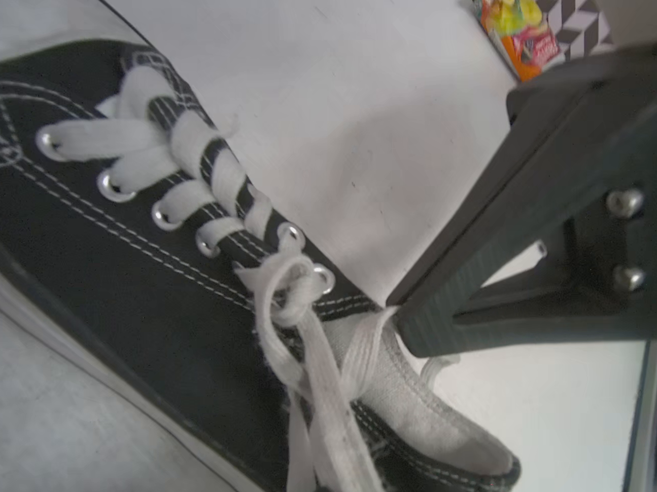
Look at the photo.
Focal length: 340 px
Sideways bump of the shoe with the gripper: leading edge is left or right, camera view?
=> Left
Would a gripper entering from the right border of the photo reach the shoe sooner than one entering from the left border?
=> No
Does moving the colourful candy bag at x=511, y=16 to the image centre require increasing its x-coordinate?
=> No
